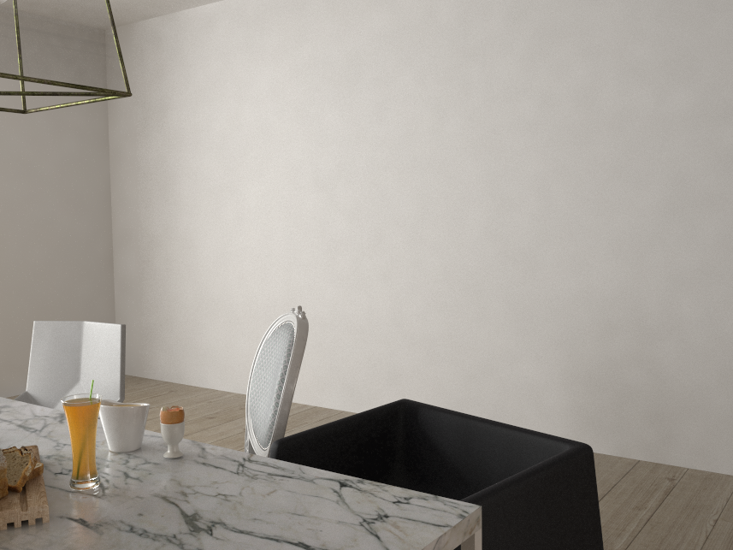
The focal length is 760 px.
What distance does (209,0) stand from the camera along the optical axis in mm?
4482

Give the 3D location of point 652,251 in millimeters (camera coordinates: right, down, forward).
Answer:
(1201, -98, 3238)

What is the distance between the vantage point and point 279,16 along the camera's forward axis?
4261 mm

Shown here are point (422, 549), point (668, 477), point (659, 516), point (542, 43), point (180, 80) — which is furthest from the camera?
point (180, 80)

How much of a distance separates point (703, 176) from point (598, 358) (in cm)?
89

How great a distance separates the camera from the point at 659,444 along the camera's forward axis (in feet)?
10.8

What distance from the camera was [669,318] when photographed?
3.22 meters

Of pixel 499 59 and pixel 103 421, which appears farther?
pixel 499 59

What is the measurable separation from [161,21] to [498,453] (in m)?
4.01

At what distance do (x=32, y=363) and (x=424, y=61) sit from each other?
2336 mm

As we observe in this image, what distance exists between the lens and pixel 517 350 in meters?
3.60

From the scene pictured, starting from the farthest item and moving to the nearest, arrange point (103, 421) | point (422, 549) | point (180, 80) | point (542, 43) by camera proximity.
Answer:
point (180, 80) > point (542, 43) > point (103, 421) > point (422, 549)

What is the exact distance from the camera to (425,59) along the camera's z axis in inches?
148

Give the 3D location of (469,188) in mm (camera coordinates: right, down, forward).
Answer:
(499, -417, 3681)

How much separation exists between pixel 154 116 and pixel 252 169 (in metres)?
0.94

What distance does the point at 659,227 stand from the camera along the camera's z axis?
3214 mm

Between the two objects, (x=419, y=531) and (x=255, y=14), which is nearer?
(x=419, y=531)

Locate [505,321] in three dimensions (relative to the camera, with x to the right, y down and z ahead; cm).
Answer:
(66, 22, 363)

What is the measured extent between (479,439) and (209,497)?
27.6 inches

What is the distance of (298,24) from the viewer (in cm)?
419

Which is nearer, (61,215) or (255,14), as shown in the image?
(255,14)

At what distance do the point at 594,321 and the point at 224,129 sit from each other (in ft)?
8.04

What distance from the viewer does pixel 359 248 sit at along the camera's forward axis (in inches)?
160
